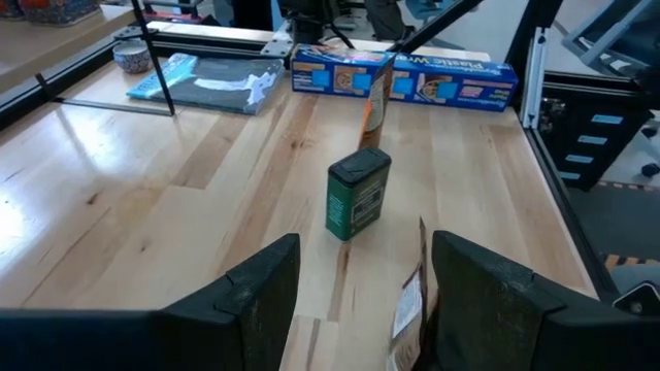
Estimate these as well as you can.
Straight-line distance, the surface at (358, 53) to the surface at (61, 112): 46.0 centimetres.
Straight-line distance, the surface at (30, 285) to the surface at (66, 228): 6.5 centimetres.
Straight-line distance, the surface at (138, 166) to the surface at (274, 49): 33.7 centimetres.
